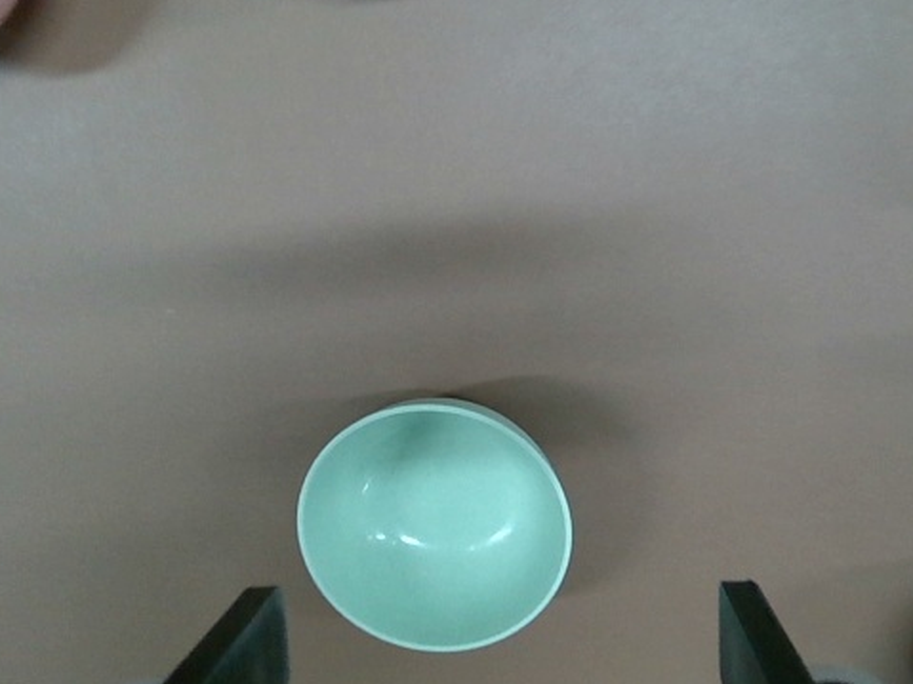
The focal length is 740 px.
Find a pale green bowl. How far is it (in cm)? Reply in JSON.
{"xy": [431, 503], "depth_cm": 40.5}
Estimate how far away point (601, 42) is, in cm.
35.0
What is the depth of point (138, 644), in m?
0.444
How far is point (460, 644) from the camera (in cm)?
37.3
